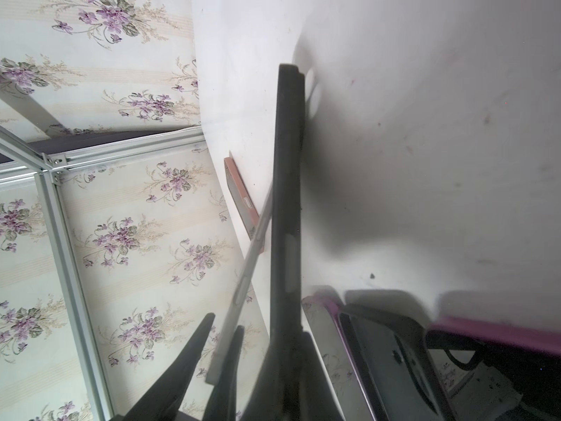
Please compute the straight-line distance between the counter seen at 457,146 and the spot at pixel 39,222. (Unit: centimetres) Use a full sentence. The estimated distance from the spot at pixel 39,222 to the counter seen at 457,146 is 81.9 centimeters.
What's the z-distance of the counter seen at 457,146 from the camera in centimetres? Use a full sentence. The counter seen at 457,146 is at a depth of 7.1 centimeters.
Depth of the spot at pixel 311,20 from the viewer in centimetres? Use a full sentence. The spot at pixel 311,20 lies at roughly 11.7 centimeters from the camera.
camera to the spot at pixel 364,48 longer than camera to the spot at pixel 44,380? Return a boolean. false
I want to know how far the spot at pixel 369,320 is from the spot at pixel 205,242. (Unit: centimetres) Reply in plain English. Straight-line distance, the spot at pixel 369,320 to the spot at pixel 205,242: 61.9 centimeters.
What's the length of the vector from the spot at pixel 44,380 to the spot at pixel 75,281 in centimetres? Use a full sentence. From the spot at pixel 44,380 to the spot at pixel 75,281 it is 20.3 centimeters.
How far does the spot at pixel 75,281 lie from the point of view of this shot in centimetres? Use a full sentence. The range from the camera to the spot at pixel 75,281 is 55.8 centimeters.
